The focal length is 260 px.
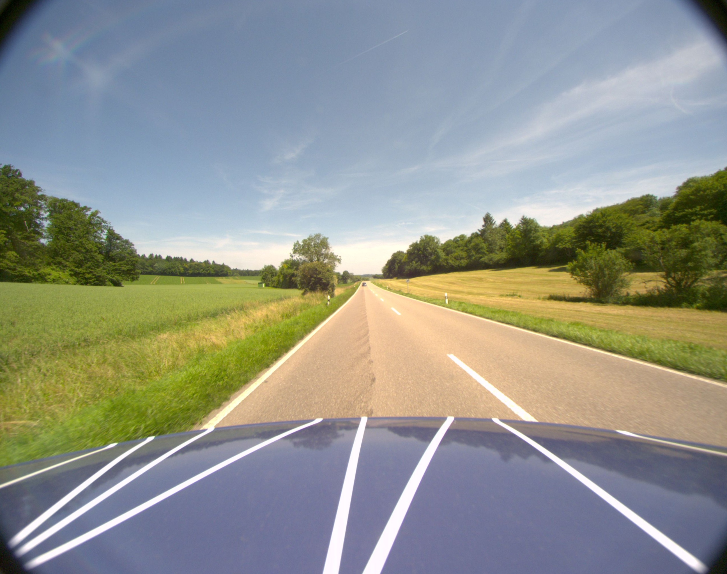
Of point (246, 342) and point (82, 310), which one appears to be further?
point (82, 310)

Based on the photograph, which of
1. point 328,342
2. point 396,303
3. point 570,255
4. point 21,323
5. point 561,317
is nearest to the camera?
point 328,342

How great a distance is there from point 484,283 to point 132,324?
240ft

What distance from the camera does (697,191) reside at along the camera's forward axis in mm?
45030

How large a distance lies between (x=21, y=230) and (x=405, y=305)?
10229cm

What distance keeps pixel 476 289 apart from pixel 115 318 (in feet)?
191

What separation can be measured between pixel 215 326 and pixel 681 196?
249 feet

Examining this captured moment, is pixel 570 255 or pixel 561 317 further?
pixel 570 255

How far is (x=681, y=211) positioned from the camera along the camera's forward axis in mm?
46062

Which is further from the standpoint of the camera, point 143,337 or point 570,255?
point 570,255

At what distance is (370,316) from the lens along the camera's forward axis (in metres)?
13.8

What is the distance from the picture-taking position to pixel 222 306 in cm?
2000

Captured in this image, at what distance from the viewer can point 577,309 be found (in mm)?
21655

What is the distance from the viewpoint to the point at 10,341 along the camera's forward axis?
854 cm

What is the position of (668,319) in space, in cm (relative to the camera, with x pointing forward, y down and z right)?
(1619, 187, 1924)

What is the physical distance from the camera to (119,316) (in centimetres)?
1298

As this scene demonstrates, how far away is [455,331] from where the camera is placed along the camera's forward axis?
909 cm

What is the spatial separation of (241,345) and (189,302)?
44.4 ft

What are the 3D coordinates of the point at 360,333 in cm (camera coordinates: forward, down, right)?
(904, 154, -15)

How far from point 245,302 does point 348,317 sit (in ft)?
48.2

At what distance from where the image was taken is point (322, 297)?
31.4 m

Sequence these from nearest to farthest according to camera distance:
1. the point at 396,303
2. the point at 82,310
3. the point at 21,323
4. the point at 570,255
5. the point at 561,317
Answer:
the point at 21,323 → the point at 82,310 → the point at 561,317 → the point at 396,303 → the point at 570,255

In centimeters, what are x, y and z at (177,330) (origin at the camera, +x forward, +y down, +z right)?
(1349, 214, -987)
